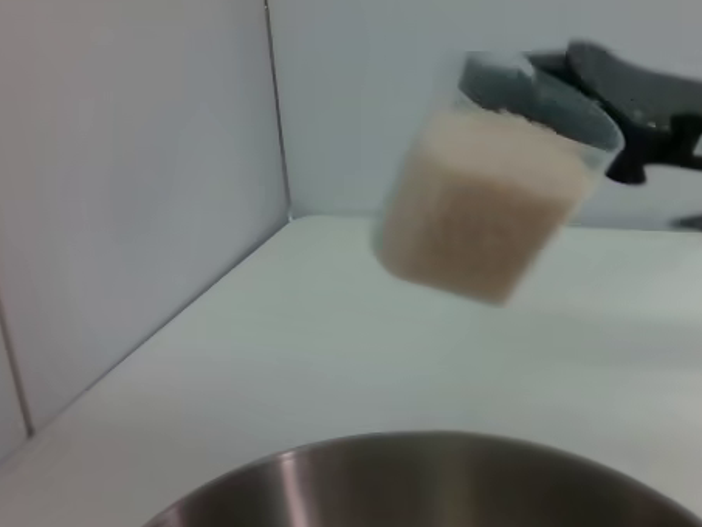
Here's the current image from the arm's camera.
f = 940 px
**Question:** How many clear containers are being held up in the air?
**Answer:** Just one.

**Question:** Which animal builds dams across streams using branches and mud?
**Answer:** Beavers build dams from branches and mud.

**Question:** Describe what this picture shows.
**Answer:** A dark gripper holds a tilted clear cup of pale beige contents above a white surface, with the rim of a shiny metal container in the foreground.

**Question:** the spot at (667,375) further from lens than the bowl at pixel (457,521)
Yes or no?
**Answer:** yes

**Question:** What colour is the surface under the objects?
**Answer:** The surface is white.

